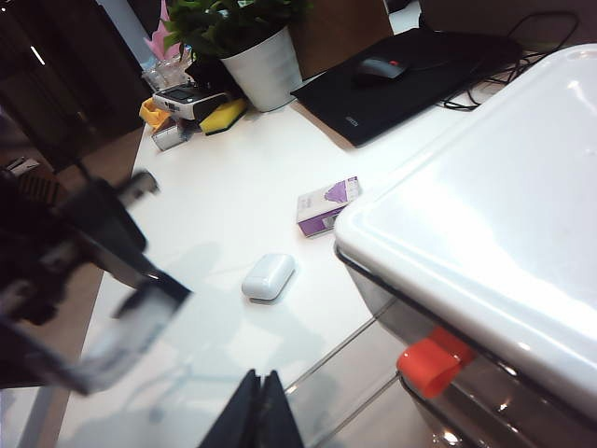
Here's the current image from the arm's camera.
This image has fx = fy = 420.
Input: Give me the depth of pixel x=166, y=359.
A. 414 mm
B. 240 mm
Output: A
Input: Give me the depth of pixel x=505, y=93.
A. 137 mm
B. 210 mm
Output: B
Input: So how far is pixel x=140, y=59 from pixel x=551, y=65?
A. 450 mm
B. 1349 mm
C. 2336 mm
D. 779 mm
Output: C
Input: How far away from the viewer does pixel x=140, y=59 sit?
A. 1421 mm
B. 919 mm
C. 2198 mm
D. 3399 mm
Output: C
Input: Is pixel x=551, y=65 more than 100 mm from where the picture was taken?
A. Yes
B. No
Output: A
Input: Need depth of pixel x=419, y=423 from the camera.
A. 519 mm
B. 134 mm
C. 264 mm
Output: C
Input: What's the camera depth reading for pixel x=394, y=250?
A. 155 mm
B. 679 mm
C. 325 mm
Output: A
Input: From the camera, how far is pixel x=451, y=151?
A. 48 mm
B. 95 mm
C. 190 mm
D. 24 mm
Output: C
